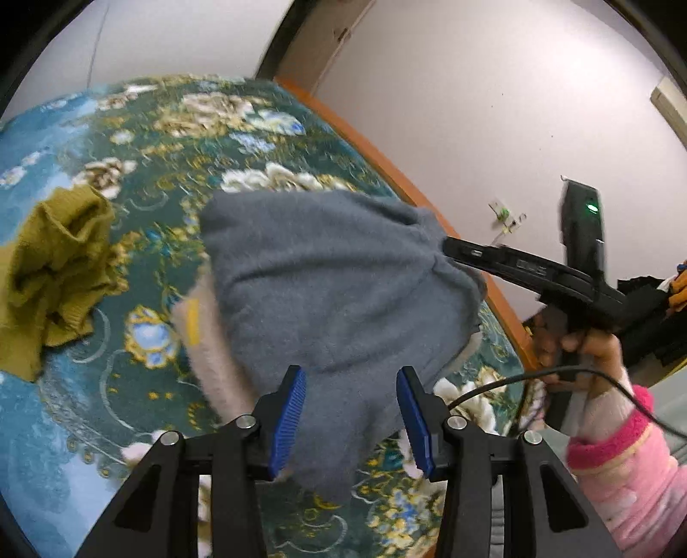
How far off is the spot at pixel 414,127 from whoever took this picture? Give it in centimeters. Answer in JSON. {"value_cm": 155.9}
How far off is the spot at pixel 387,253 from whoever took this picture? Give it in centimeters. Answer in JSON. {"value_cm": 21.2}
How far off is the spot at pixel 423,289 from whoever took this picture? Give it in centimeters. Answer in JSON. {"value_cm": 22.2}
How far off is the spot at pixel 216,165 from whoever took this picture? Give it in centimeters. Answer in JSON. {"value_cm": 45.8}
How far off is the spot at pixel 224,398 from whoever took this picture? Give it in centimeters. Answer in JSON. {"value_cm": 16.4}
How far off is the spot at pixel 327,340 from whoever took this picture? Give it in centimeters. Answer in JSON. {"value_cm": 16.7}
